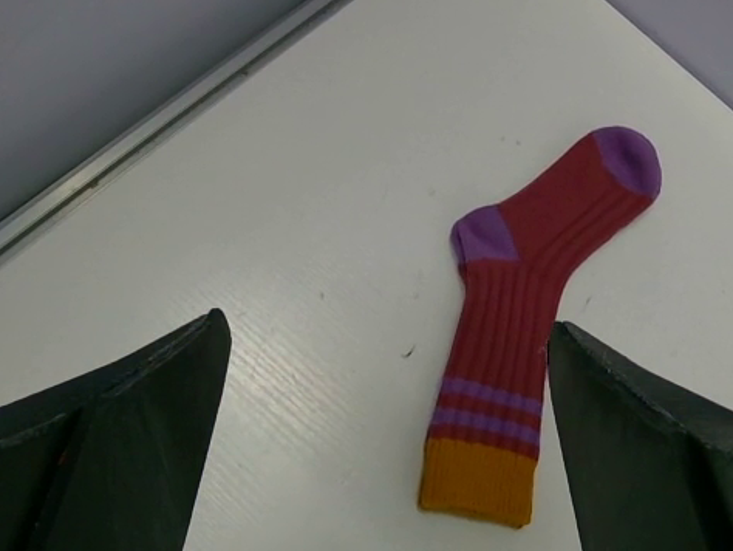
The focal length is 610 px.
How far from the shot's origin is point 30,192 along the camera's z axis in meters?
0.43

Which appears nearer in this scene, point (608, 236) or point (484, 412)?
point (484, 412)

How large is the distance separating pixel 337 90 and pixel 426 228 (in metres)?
0.13

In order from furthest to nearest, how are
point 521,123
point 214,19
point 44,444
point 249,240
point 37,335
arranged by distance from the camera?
point 521,123 → point 214,19 → point 249,240 → point 37,335 → point 44,444

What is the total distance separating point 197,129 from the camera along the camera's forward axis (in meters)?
0.43

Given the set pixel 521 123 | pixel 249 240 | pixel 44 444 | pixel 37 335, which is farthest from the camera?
pixel 521 123

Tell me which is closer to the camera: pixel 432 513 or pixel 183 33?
pixel 432 513

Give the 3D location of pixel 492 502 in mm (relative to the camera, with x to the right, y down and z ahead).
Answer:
(79, 142, 375)

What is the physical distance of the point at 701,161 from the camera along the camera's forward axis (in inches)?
20.10

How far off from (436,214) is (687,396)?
1.181 ft

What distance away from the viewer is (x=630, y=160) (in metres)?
0.47

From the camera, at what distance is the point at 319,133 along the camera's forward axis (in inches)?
17.75

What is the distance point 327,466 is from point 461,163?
24.3 centimetres

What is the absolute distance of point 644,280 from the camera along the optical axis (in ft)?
1.51

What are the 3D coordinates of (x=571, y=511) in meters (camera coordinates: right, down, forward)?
(0.136, 0.157, 0.394)

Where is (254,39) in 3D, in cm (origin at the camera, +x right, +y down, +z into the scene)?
(-9.2, -19.5, 50.3)

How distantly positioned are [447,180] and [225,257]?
0.17 metres

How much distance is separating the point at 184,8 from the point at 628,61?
15.01 inches

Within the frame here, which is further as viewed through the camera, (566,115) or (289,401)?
(566,115)

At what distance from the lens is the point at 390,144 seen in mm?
459

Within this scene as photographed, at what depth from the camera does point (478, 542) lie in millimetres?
379

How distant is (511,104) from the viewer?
1.614ft

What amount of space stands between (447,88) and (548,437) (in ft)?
0.92
